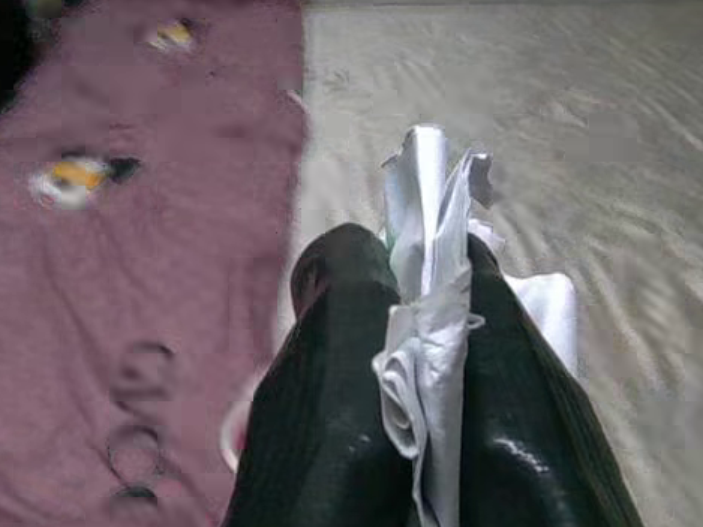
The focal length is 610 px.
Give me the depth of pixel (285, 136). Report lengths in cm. 80.0 cm
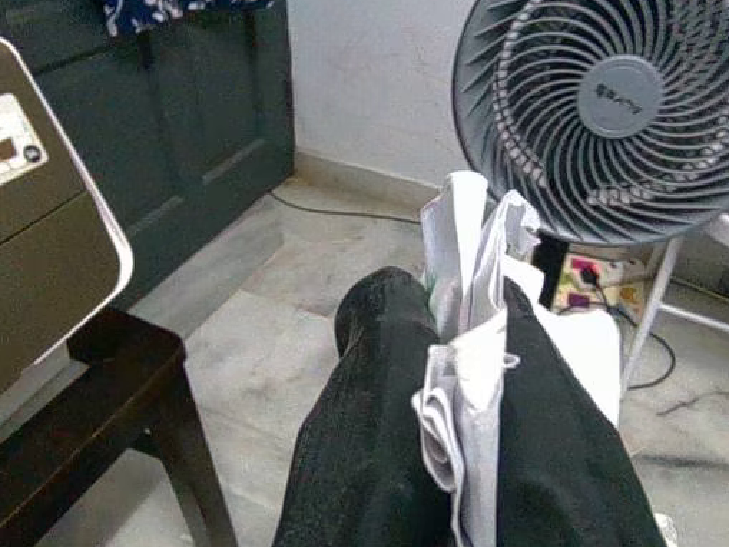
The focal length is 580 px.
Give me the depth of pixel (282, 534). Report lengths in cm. 5.8 cm
